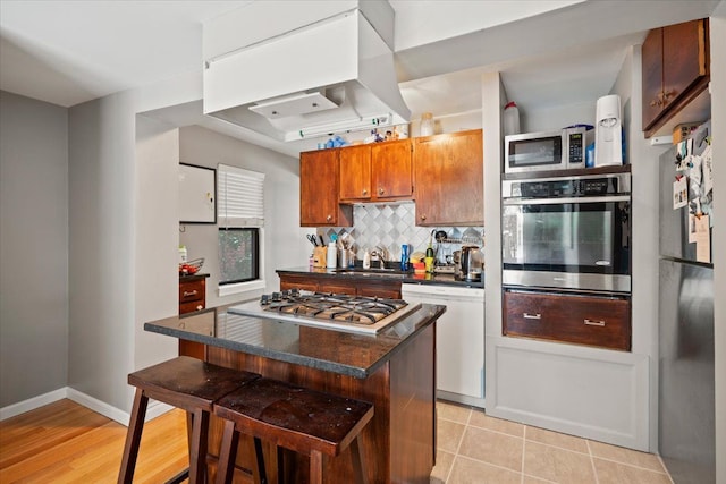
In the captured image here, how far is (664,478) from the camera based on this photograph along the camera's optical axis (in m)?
1.92

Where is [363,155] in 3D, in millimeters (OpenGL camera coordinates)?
(5, 807, -3400)

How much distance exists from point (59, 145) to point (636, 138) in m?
4.08

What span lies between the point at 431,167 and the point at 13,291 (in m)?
3.28

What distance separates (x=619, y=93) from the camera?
247 centimetres

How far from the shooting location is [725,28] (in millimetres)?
1148

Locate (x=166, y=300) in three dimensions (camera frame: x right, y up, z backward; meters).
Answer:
(-1.46, -0.44, -2.69)

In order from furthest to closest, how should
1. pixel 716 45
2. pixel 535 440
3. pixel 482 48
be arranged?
pixel 535 440
pixel 482 48
pixel 716 45

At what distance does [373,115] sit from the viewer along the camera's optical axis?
159 cm

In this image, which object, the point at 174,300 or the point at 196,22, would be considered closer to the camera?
the point at 196,22

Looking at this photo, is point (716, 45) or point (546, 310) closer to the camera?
point (716, 45)

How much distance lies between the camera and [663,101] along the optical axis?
5.79 ft

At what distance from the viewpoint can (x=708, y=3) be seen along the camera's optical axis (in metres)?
1.17

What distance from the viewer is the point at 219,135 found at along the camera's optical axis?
151 inches

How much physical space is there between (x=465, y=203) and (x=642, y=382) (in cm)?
162

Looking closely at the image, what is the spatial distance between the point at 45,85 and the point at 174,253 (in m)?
1.37

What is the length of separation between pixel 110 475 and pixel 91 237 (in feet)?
5.44

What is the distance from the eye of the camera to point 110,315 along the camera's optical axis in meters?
2.62

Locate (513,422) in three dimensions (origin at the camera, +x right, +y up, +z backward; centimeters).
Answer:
(103, -124, -250)

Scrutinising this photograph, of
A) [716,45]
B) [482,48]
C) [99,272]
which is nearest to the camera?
[716,45]

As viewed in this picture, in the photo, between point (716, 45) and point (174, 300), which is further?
point (174, 300)

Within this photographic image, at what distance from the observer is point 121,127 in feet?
8.37

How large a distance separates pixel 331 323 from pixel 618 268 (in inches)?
73.4
